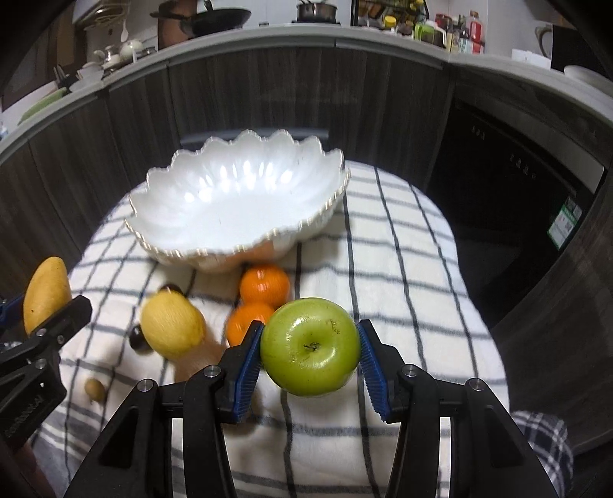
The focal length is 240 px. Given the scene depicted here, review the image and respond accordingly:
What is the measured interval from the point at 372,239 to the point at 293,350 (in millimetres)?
222

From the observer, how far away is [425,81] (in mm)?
530

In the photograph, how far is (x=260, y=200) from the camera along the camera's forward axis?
329 mm

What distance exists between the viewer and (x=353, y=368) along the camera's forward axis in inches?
3.71

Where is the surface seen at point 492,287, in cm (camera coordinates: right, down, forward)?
(43.3, 5.7, 43.5)

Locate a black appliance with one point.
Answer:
(509, 184)

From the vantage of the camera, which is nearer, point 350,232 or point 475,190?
point 350,232

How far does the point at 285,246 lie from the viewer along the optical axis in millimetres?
208

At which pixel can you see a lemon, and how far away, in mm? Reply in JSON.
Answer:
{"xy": [172, 329], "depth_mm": 148}

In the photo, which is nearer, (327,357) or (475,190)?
(327,357)

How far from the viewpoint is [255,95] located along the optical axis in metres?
0.633

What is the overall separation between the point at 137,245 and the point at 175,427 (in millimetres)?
248

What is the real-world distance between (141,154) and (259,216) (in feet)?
3.099

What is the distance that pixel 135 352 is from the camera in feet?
0.562

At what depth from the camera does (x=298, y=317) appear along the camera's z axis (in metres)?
0.098

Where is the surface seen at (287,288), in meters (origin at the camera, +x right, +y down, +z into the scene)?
(-0.020, 0.022, 0.206)

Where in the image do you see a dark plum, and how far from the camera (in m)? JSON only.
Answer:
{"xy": [138, 338], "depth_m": 0.162}

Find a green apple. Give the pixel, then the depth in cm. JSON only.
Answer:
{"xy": [310, 346], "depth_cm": 9.3}

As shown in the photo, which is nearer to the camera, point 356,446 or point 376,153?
point 356,446

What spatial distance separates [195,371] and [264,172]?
1.058ft

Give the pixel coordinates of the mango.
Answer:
[46, 295]

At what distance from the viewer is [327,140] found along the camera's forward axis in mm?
753
